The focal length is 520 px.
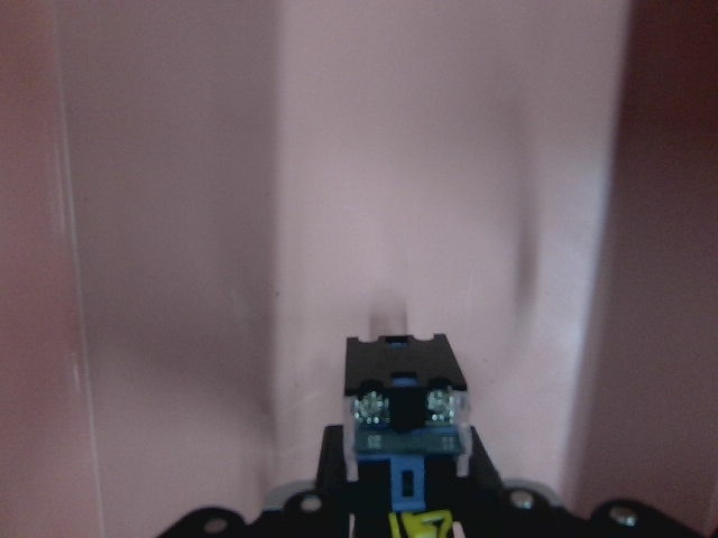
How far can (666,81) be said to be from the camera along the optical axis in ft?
0.50

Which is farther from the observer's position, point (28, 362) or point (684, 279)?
point (684, 279)

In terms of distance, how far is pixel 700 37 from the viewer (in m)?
0.15

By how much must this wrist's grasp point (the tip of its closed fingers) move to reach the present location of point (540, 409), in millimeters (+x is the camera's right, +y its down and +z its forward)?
(48, -11, 15)

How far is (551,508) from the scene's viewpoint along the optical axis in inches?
4.36

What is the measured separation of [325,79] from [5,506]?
5.43 inches

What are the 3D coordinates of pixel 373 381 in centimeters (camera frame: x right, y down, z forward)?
(0.3, 2.8, 13.2)

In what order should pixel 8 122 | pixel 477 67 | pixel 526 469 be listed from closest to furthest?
pixel 8 122 < pixel 477 67 < pixel 526 469

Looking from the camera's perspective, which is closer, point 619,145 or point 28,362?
point 28,362

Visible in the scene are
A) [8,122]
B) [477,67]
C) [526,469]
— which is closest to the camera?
[8,122]

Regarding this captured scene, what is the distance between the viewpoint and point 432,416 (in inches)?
5.06

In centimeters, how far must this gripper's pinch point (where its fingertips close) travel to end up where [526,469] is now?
5.1

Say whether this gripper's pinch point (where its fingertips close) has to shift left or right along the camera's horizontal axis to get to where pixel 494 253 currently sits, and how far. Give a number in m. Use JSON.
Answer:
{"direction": "right", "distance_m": 0.029}

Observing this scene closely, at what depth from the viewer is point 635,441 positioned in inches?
7.12

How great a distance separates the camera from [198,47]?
141 millimetres

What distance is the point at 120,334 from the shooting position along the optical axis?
0.519 ft

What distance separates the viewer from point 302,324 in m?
0.16

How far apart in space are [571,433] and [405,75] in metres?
0.13

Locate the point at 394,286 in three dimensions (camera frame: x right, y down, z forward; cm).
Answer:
(1.0, 0.5, 16.2)

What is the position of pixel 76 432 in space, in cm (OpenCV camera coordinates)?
(-8.8, 5.0, 16.1)

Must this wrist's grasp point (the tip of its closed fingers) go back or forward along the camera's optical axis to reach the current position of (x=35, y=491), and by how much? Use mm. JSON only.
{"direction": "back", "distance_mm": 20}

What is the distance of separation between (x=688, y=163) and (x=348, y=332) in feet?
0.38

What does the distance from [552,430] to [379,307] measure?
75 millimetres

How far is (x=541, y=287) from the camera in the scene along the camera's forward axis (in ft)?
0.54

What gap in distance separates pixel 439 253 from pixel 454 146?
32 mm

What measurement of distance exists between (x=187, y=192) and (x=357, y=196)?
0.161ft

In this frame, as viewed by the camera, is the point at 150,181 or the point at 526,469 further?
the point at 526,469
